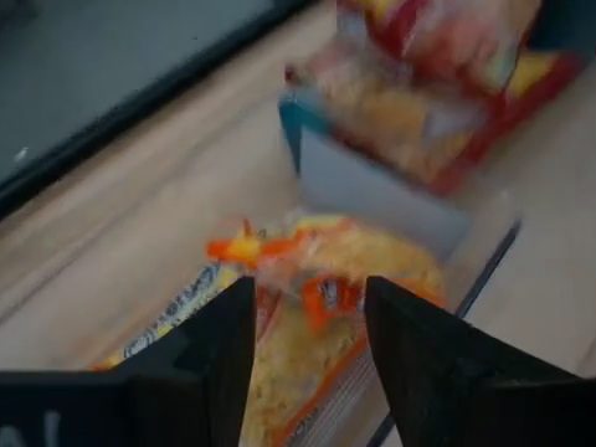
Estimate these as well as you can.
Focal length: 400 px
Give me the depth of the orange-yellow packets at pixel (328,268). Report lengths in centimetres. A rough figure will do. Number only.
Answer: 19
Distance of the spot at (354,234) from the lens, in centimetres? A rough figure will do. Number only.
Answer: 20
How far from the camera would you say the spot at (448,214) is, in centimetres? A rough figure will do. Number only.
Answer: 22
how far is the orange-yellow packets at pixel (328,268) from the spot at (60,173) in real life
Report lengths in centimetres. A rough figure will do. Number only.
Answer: 27
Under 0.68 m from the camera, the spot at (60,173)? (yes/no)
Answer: yes
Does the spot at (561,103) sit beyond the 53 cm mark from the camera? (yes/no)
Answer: no
